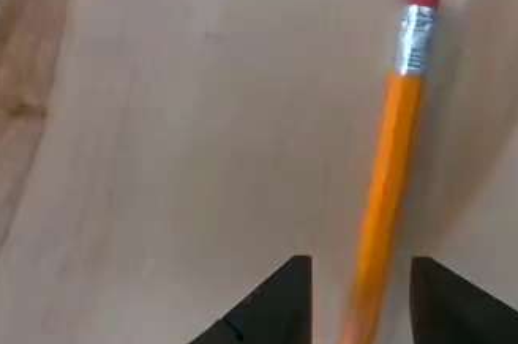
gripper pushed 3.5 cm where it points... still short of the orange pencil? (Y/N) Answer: N
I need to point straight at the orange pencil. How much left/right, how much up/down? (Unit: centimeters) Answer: 0.8 to the right, 3.9 up
